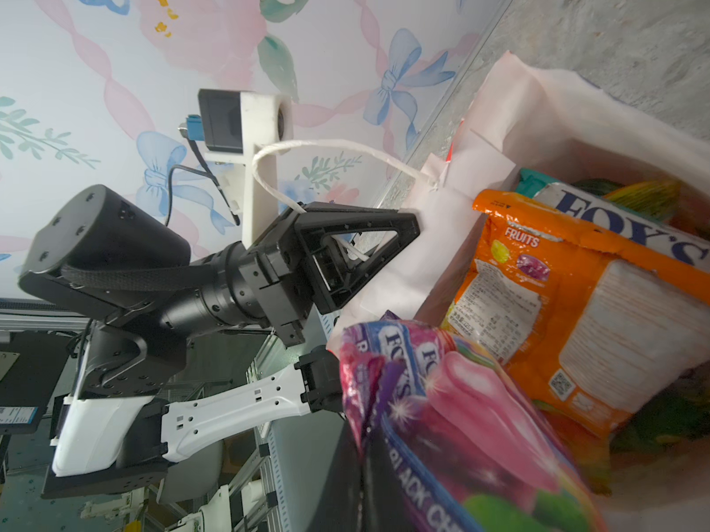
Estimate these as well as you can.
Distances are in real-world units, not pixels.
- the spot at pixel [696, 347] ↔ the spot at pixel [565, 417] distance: 6.4 centimeters
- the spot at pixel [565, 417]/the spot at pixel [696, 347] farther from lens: the spot at pixel [565, 417]
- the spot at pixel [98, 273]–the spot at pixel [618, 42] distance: 51.8 centimeters
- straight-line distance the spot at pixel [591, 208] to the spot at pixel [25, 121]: 59.5 centimeters
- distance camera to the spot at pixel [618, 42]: 32.5 centimeters
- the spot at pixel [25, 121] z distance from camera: 37.3 centimeters
